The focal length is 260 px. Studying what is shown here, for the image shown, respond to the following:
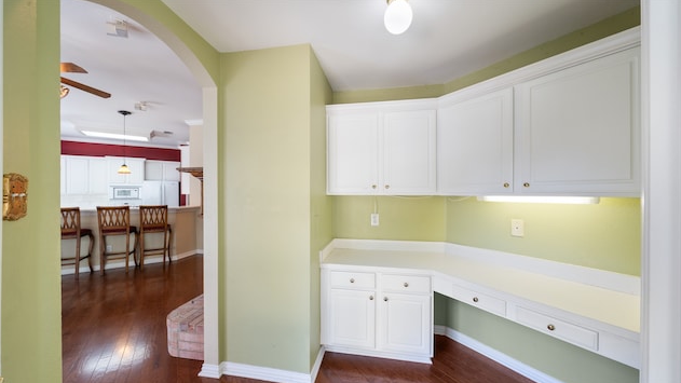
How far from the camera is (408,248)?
2539mm

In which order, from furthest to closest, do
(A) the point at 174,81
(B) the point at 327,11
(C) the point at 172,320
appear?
(A) the point at 174,81, (C) the point at 172,320, (B) the point at 327,11

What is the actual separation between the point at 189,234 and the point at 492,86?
5500 millimetres

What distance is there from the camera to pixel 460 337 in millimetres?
2369

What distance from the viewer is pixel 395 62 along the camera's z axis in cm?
212

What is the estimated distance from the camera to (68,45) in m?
2.21

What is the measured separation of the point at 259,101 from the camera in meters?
1.92

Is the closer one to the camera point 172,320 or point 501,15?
point 501,15

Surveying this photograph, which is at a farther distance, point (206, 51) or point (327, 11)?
point (206, 51)

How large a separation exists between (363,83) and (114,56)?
2307mm

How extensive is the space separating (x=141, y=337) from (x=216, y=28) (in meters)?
2.72

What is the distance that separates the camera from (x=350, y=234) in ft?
8.71

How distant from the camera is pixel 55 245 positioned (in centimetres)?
97

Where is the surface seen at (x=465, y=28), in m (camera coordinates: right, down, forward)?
(0.82, -1.07, 1.72)

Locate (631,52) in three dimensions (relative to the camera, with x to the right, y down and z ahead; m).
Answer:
(1.47, -0.70, 1.33)

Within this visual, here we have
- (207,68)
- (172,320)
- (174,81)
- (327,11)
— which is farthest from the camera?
(174,81)

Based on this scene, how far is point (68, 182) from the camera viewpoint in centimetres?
593

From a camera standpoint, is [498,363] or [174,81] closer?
[498,363]

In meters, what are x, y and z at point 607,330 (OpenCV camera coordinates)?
(1.31, 0.69, 1.29)

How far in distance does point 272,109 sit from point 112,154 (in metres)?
6.82

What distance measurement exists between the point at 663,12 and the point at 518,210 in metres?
1.92

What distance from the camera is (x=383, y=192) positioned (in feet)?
7.39

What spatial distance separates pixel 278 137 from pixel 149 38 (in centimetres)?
139
